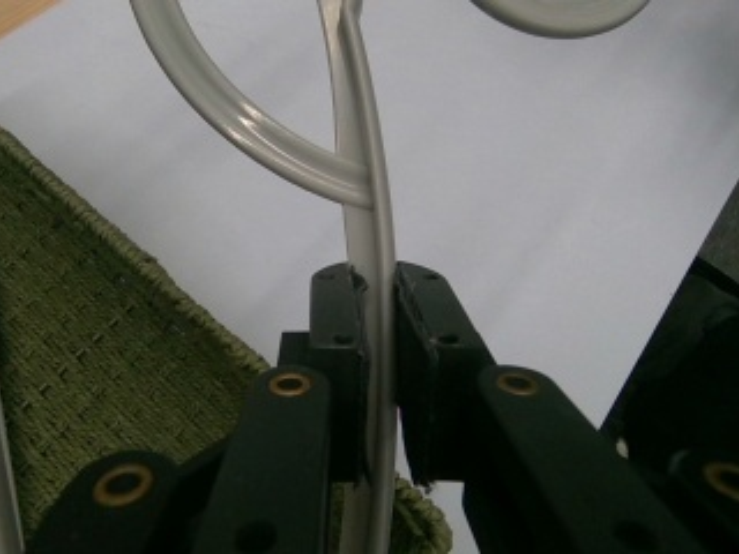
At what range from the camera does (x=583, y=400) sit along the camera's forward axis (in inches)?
12.83

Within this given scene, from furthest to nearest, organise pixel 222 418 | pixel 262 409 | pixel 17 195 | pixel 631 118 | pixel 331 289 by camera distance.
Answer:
pixel 631 118 > pixel 17 195 > pixel 222 418 > pixel 331 289 > pixel 262 409

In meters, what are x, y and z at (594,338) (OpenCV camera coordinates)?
(0.147, 0.040, 0.344)

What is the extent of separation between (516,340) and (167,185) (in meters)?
0.253

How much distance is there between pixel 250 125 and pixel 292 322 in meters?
0.226

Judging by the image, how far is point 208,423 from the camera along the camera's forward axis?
0.895 ft

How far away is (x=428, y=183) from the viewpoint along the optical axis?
36.7 centimetres

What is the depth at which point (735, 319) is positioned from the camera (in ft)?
1.596

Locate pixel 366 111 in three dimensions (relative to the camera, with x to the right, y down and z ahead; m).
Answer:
(-0.001, -0.034, 0.105)

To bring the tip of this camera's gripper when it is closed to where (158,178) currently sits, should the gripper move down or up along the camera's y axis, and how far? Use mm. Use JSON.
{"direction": "up", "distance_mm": 74}

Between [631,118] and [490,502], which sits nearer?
[490,502]

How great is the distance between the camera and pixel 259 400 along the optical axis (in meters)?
0.068

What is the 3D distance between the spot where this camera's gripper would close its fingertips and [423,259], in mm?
232

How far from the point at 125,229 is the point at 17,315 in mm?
81

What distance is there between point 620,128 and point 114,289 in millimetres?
399

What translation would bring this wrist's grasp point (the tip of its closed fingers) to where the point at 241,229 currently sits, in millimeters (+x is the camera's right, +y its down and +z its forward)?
(-85, -39, 212)

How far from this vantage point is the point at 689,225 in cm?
39.5

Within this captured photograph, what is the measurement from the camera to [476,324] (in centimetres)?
33.2

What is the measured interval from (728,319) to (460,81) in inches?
13.00

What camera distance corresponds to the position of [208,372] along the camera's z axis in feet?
0.927

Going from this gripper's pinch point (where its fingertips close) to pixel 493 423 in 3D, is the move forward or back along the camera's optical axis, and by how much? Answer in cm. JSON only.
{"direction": "back", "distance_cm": 4.6}

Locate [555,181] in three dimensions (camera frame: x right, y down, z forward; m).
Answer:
(0.138, -0.072, 0.389)

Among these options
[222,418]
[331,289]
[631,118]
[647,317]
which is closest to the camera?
[331,289]

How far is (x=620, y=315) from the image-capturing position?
0.354 metres

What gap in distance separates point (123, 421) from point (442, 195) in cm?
25.3

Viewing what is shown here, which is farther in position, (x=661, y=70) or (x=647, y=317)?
(x=661, y=70)

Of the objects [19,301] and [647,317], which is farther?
[647,317]
